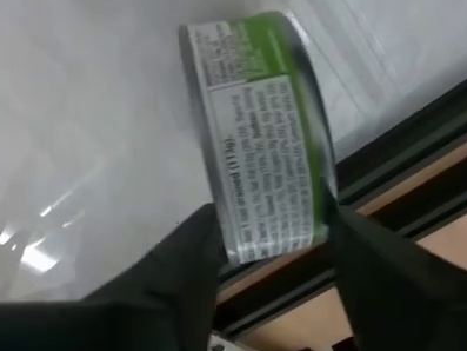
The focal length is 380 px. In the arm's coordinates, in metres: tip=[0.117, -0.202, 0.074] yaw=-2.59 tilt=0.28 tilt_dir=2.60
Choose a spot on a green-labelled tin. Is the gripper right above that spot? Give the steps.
Green-labelled tin: pixel (262, 143)
Going straight down, the gripper lands at: (274, 219)
Gap right in the picture ≈ -0.004 m
Gap up in the picture ≈ 0.025 m
Picture right, in the arm's axes = (cos(yaw), sin(yaw)) = (cos(-2.59), sin(-2.59)) = (-0.852, -0.524)
Picture up, in the arm's axes = (-sin(yaw), cos(yaw)) = (0.524, -0.852)
Move = gap right × picture right + gap up × picture up = -0.004 × (-0.852, -0.524) + 0.025 × (0.524, -0.852) = (0.017, -0.019) m
New position = tip + move = (0.117, -0.202) + (0.017, -0.019) = (0.134, -0.221) m
Length of the move = √(0.017² + (-0.019)²) = 0.025 m
Lined up (within 0.02 m)? 0.025 ≥ 0.02, so no
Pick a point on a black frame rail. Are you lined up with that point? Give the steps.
Black frame rail: pixel (447, 143)
Going straight down, the gripper lands at: (274, 219)
Gap right in the picture ≈ 0.105 m
Gap up in the picture ≈ -0.026 m (as if seen from straight overhead; perspective puts the point's pixel above the landing spot)
Picture right, in the arm's axes = (cos(yaw), sin(yaw)) = (cos(-2.59), sin(-2.59)) = (-0.852, -0.524)
Picture up, in the arm's axes = (-sin(yaw), cos(yaw)) = (0.524, -0.852)
Move = gap right × picture right + gap up × picture up = 0.105 × (-0.852, -0.524) + (-0.026) × (0.524, -0.852) = (-0.103, -0.033) m
New position = tip + move = (0.117, -0.202) + (-0.103, -0.033) = (0.014, -0.235) m
Length of the move = √((-0.103)² + (-0.033)²) = 0.108 m
Lined up (within 0.02 m)? 0.108 ≥ 0.02, so no
